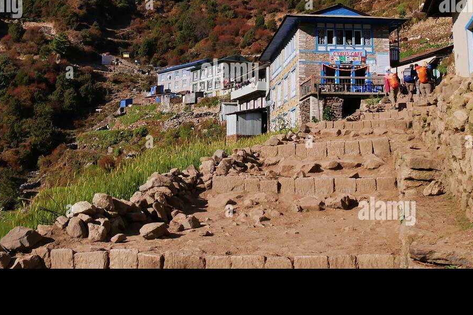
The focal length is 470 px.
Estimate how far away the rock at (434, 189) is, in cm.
782.4
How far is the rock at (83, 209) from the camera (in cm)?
755.5
